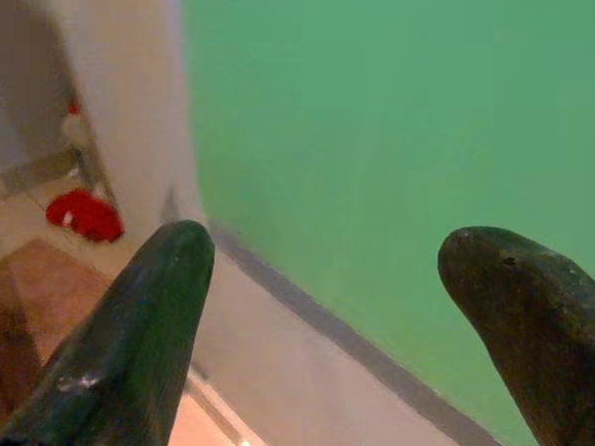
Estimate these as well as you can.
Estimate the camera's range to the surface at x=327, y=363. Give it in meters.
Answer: Around 0.390 m
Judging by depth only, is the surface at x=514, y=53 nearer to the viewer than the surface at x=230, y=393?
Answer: Yep
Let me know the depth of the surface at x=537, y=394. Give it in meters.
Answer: Around 0.071 m
